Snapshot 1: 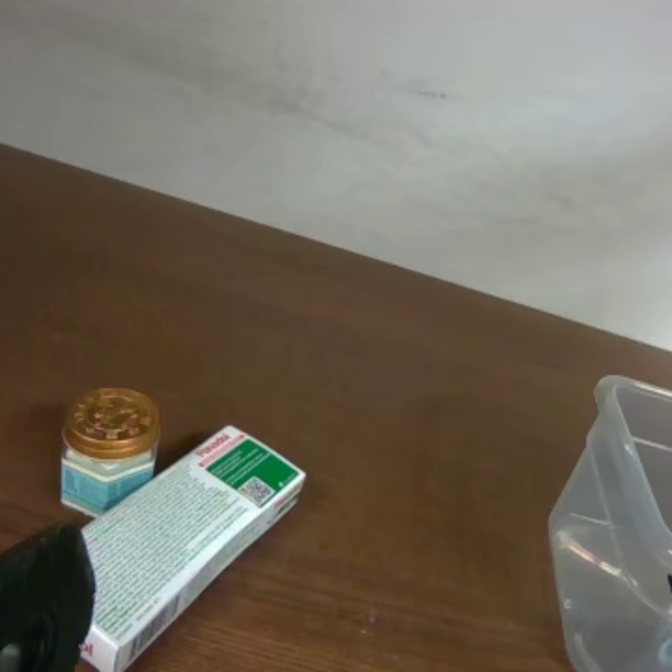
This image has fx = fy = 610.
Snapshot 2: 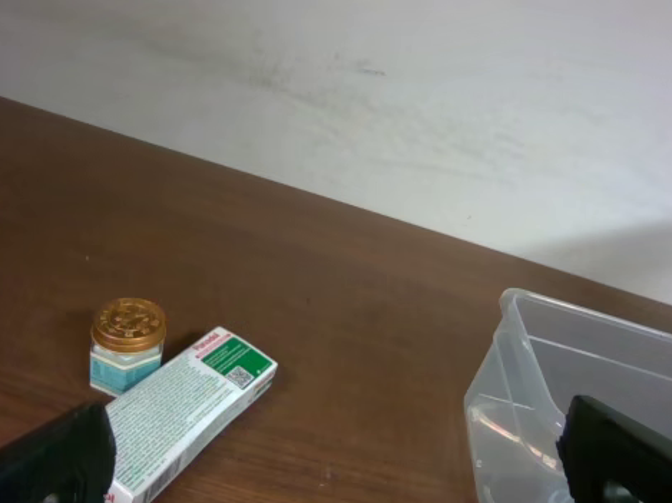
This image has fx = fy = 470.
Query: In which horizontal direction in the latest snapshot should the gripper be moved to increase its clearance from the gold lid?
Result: right
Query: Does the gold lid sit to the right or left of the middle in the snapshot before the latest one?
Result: left
